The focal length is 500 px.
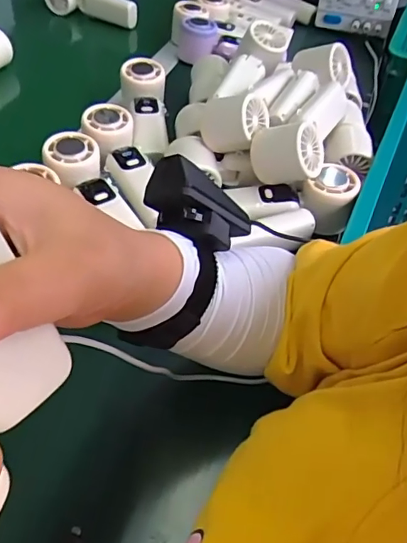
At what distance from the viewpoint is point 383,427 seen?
22.8 cm

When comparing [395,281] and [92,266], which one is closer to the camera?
[92,266]

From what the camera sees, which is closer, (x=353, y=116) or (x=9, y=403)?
(x=9, y=403)

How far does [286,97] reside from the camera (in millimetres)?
539

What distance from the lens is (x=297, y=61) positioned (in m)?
0.59

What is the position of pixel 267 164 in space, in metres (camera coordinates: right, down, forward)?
(0.063, -0.106, 0.495)

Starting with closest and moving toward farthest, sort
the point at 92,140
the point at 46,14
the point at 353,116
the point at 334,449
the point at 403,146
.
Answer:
the point at 334,449
the point at 92,140
the point at 353,116
the point at 403,146
the point at 46,14

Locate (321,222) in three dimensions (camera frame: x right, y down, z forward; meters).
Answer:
(0.119, -0.050, 0.506)

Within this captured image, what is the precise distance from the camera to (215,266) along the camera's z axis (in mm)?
287

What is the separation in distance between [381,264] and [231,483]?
145 mm

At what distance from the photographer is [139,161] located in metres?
0.52

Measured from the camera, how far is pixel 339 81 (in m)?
0.57

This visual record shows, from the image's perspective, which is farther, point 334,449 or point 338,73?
point 338,73

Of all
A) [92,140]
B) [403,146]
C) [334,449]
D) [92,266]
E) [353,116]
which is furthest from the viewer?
[403,146]

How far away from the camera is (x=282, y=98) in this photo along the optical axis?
1.763 feet

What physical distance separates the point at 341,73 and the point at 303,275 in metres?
0.36

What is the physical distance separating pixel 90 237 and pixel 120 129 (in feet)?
1.26

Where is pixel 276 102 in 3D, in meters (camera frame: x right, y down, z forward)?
(0.078, -0.180, 0.530)

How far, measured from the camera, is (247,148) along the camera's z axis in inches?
19.97

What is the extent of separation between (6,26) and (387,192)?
2.777ft

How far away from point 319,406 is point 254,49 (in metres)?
0.47

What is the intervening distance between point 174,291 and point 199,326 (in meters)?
0.04

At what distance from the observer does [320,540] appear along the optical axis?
220 mm
